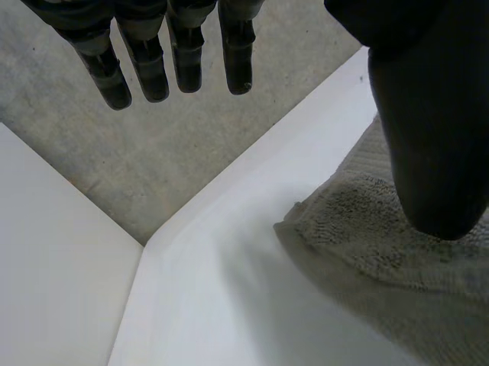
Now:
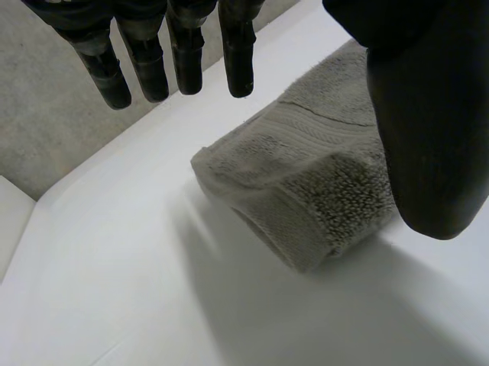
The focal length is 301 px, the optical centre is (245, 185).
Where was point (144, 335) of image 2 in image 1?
out of view
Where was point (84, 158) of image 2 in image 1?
[190, 195]
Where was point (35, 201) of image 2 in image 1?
[143, 246]
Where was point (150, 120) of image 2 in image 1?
[264, 146]
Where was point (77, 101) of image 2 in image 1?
[183, 132]
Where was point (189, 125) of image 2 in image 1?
[330, 142]
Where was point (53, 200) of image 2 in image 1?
[161, 245]
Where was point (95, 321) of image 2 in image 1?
out of view
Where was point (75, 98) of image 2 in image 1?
[181, 130]
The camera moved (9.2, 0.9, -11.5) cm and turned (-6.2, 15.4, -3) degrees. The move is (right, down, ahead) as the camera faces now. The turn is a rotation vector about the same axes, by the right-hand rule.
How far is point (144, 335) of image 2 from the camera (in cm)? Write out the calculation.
Match in image 1: out of view, so can't triangulate
Depth by eye ≈ 19.8 cm
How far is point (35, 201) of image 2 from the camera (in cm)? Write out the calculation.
Match in image 1: (143, 246)
Lens distortion: small
Corrected for the turn = (143, 246) rotated by (6.2, -15.4, 3) degrees = (41, 210)
Shift in y = 210 - 201 = 9 px, too small to triangulate
Depth by eye ≈ 60.4 cm
